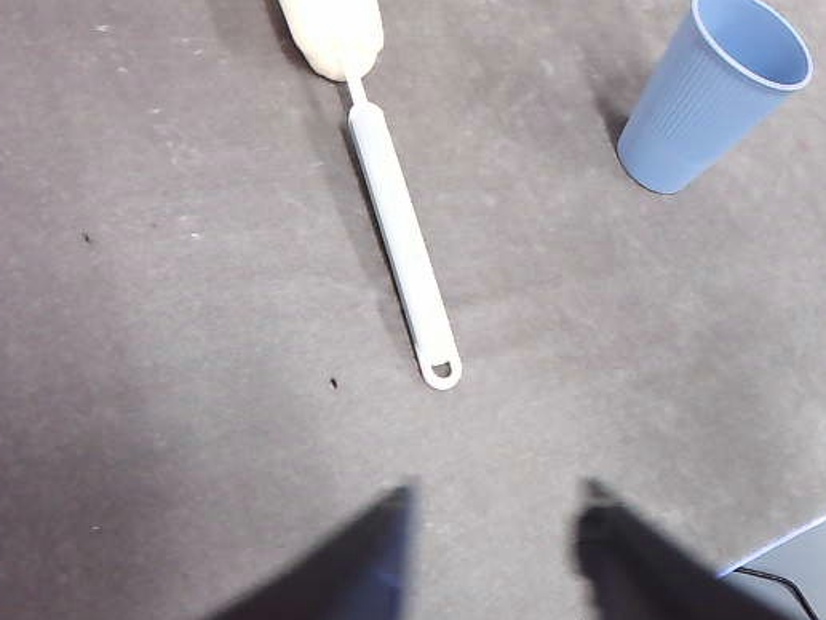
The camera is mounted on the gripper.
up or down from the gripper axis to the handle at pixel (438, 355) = down
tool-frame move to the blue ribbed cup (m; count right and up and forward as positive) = [0.12, 0.08, 0.32]
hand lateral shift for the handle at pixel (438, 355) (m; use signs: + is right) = -0.03
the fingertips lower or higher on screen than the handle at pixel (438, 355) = lower
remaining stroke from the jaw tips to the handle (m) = 0.22
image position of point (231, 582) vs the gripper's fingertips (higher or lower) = lower
